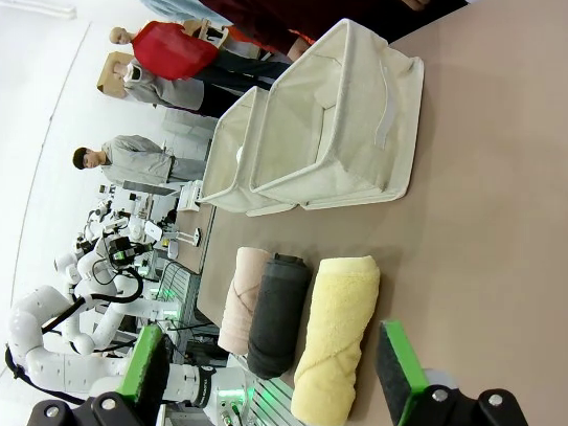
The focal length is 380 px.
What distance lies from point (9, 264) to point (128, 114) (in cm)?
223.5

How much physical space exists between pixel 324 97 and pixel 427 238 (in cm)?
37.3

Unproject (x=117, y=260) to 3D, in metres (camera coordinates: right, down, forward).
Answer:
(-0.542, 0.149, 1.154)

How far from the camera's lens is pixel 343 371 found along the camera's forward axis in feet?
1.419

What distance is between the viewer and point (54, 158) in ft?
12.425

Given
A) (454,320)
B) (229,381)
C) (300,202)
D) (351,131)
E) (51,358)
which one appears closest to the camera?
(454,320)

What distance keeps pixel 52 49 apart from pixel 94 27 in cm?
60.4

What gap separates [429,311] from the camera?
398 mm

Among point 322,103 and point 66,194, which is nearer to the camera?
point 322,103

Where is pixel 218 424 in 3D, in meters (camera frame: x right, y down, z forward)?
(-0.196, 0.626, 1.000)

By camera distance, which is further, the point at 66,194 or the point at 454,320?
the point at 66,194

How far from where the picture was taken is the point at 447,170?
428 mm

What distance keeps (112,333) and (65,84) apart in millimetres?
3379

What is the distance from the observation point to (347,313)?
433 millimetres

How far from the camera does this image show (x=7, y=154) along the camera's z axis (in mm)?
3534

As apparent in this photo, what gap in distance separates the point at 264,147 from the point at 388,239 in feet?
0.990

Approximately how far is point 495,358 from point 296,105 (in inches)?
22.05

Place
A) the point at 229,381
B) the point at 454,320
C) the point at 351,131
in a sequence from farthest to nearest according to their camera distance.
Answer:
the point at 229,381 > the point at 351,131 > the point at 454,320

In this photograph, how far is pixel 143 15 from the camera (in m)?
3.942

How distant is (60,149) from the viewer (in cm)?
381.8

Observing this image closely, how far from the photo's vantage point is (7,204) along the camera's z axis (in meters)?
3.514

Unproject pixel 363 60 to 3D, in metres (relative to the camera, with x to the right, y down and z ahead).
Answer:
(0.101, -0.196, 0.454)

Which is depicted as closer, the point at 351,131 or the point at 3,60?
the point at 351,131
